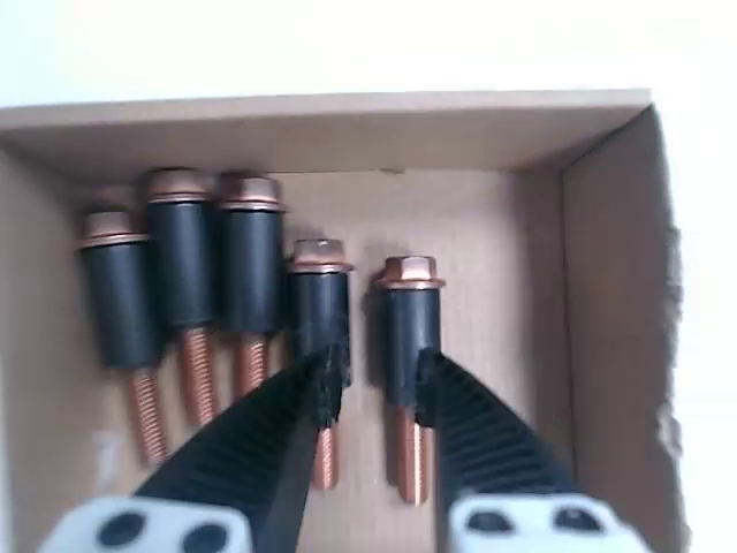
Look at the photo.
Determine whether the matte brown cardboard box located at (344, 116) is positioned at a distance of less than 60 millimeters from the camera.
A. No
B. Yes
A
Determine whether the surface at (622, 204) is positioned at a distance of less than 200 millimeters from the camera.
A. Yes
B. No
A
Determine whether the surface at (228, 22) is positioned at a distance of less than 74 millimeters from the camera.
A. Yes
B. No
B
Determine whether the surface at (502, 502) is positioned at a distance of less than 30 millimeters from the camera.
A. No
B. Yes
A
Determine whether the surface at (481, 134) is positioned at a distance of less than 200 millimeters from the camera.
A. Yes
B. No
A
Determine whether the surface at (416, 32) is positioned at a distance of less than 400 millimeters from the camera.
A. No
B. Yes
B
